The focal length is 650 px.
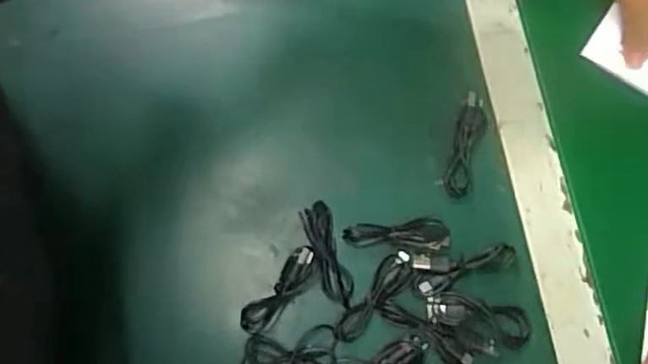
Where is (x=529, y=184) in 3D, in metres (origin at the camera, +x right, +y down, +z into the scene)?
(0.153, 0.002, 0.483)

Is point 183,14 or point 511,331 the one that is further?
point 183,14

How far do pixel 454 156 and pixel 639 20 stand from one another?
6.39 inches

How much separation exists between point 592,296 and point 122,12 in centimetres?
43.8

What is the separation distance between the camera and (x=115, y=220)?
0.619 metres

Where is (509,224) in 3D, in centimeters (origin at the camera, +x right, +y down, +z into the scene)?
(13.7, 3.2, 47.9)

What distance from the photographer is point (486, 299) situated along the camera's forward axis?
0.464 metres

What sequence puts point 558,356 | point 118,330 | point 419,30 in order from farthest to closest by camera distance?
point 118,330, point 419,30, point 558,356

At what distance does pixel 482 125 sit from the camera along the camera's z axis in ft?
1.609

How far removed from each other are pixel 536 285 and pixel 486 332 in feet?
0.162

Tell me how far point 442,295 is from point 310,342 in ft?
0.325

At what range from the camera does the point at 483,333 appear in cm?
46.6

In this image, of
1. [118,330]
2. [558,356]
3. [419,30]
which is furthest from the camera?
[118,330]

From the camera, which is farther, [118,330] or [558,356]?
[118,330]

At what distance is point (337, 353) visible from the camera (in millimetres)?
460

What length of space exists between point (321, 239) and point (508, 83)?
189mm

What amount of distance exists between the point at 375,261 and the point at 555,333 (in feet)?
0.448

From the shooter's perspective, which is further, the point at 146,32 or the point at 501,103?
the point at 146,32

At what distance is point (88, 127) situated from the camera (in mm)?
588

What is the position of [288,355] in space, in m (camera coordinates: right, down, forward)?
(-0.025, 0.122, 0.457)

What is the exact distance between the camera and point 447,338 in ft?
1.492

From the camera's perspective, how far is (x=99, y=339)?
0.582m

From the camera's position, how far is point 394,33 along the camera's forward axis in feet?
1.760
